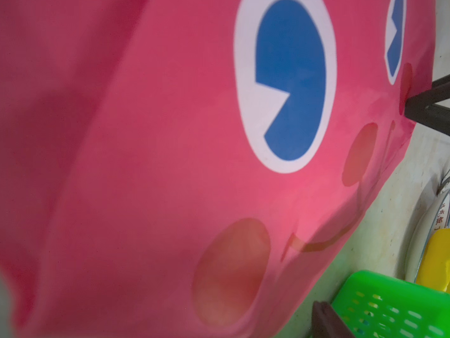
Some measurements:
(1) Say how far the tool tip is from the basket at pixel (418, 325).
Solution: 0.116 m
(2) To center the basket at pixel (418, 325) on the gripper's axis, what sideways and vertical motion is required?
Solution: right by 0.104 m, down by 0.048 m
